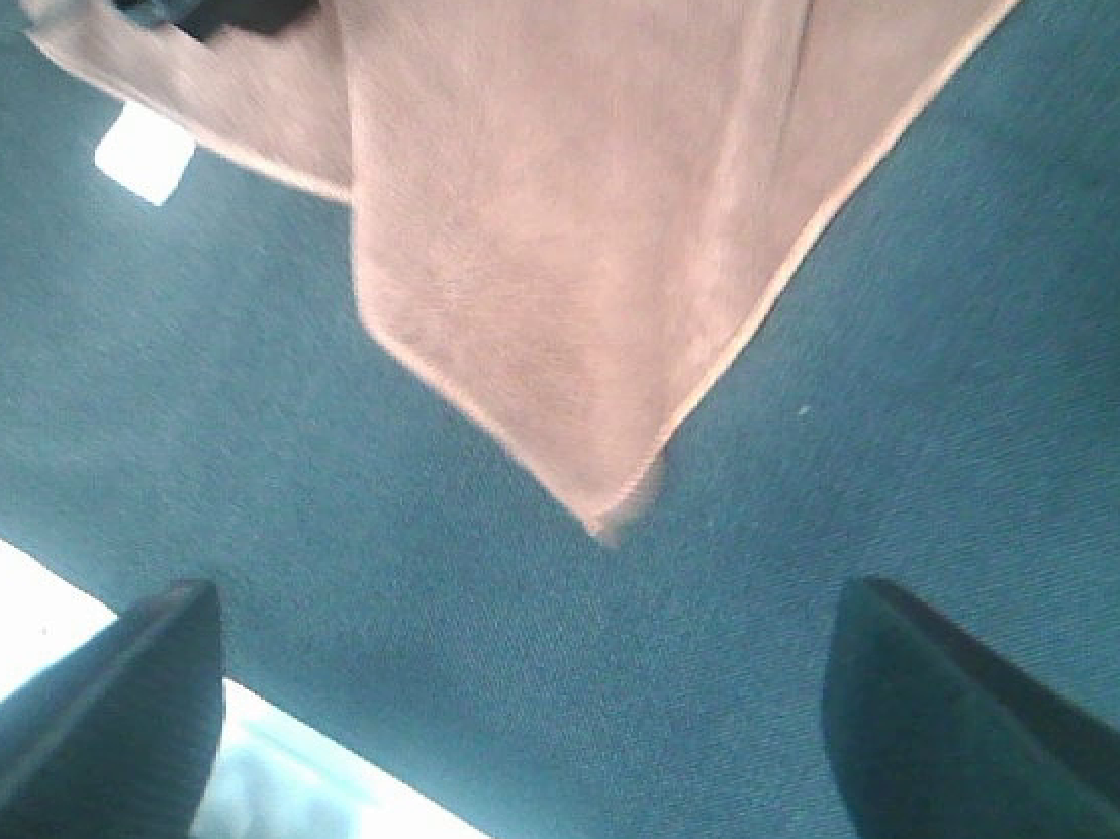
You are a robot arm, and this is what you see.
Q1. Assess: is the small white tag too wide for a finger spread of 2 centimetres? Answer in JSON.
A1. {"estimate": true}

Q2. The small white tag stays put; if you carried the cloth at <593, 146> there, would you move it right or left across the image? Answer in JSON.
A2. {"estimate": "left"}

